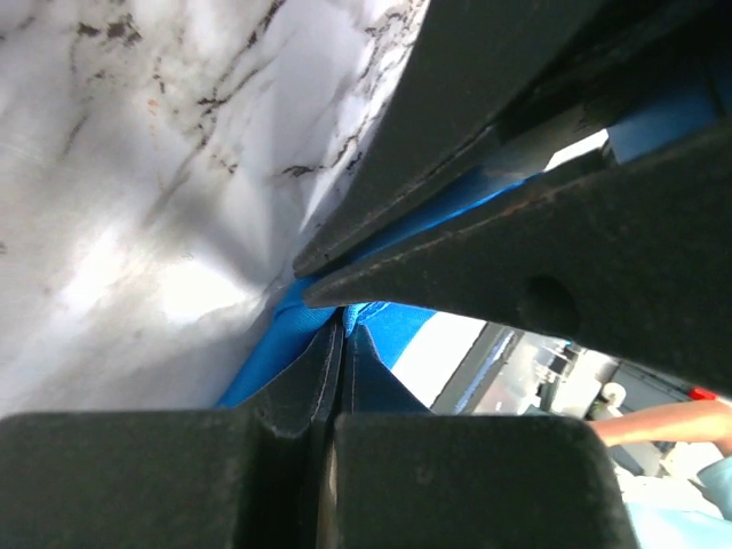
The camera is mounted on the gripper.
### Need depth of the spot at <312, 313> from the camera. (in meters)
0.131

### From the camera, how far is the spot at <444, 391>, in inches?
13.1

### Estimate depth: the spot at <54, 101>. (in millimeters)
67

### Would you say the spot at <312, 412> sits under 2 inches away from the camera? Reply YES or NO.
NO.

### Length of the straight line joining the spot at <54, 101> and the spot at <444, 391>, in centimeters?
30.6

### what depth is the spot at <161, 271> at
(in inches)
3.7

